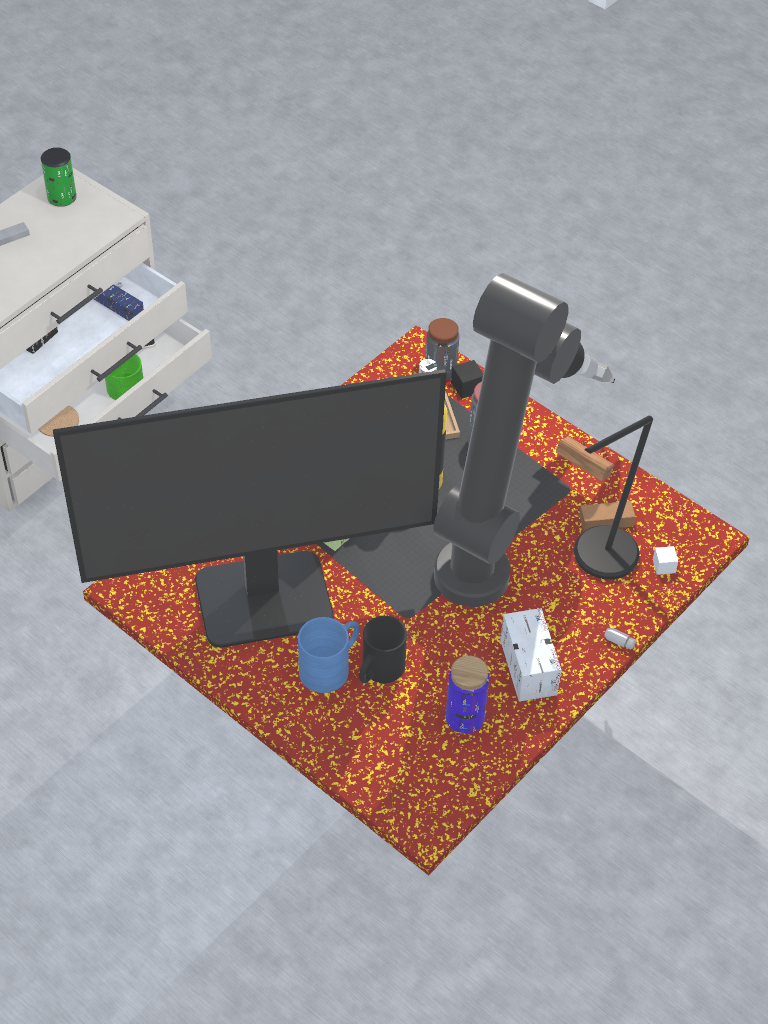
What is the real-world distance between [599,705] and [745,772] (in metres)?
0.339

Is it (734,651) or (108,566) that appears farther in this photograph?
(734,651)

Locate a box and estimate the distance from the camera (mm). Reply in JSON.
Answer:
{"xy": [530, 654], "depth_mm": 2888}

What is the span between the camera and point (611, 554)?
3097mm

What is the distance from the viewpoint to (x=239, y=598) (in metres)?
3.030

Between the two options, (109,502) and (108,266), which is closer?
(109,502)

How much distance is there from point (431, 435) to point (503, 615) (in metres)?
0.350

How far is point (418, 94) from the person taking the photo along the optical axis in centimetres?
515.2

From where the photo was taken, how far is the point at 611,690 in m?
3.856

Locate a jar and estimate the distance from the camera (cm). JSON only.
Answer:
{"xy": [467, 694], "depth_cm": 278.4}

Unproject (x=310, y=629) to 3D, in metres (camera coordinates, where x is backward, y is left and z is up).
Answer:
(-2.908, 0.121, -0.194)

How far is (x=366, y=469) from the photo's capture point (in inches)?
111.28

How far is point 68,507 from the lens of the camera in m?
2.735

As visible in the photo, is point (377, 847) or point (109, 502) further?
point (377, 847)

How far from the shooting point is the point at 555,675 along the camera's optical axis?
9.451 ft

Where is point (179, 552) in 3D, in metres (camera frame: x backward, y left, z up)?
(-2.882, 0.334, -0.066)

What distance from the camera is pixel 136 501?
2.760 m

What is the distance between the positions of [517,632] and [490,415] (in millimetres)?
386

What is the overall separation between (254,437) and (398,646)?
434 millimetres
